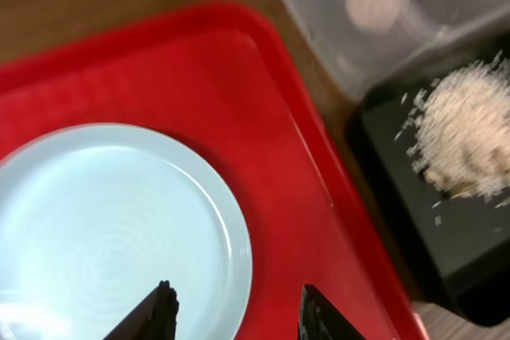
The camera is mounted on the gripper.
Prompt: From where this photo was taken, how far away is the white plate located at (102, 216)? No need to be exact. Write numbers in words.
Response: two hundred thirty-five millimetres

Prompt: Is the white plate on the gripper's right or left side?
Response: left

